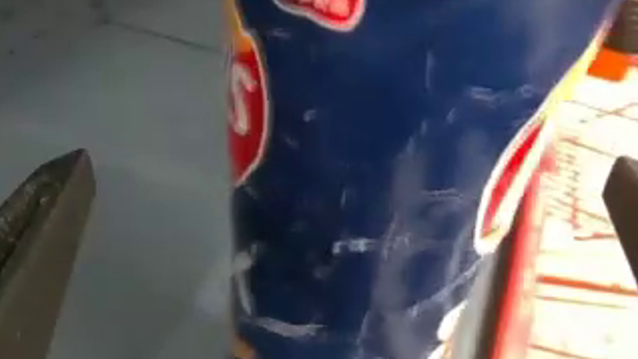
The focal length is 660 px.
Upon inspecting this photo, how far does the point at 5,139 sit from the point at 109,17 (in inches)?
4.93

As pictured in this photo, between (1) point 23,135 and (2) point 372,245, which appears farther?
(1) point 23,135

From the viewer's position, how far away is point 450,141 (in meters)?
0.101

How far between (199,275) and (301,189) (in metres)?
0.166

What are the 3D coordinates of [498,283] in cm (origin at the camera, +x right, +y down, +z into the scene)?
(7.7, 4.5, 28.6)

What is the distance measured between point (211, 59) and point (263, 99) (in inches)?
11.30

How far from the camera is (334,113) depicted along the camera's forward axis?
0.328 feet

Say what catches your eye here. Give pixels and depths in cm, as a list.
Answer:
- chips can (400, 205): 10.9 cm

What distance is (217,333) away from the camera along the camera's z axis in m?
0.249

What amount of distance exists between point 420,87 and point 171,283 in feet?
0.624

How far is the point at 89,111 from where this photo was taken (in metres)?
0.332

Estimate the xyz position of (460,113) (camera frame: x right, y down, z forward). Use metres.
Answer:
(0.020, -0.010, 0.097)

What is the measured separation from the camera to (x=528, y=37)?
0.297 ft

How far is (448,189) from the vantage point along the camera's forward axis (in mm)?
107

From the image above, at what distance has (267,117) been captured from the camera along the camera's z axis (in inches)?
4.22

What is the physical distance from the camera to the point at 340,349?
133mm

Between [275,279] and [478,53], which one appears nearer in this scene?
[478,53]

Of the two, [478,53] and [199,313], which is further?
[199,313]
